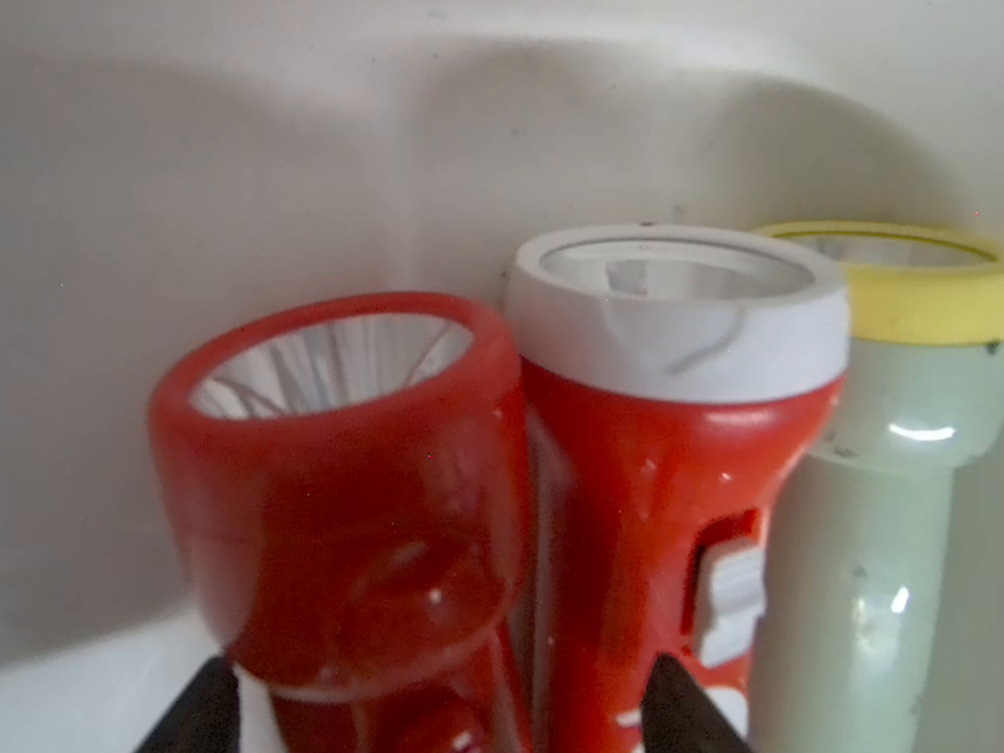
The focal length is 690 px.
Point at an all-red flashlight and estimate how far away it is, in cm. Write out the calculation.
Pixel: (342, 482)
Opposite edges: (211, 630), (514, 603)
Size in pixels = sqrt((514 - 211)**2 + (630 - 603)**2) = 304 px
Real size ~ 3.4 cm
Depth = focal length * real size / size in pixels = 690 * 3.4 / 304 = 7.7 cm
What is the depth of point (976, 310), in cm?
10.4
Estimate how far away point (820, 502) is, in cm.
12.3
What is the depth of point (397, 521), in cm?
7.2
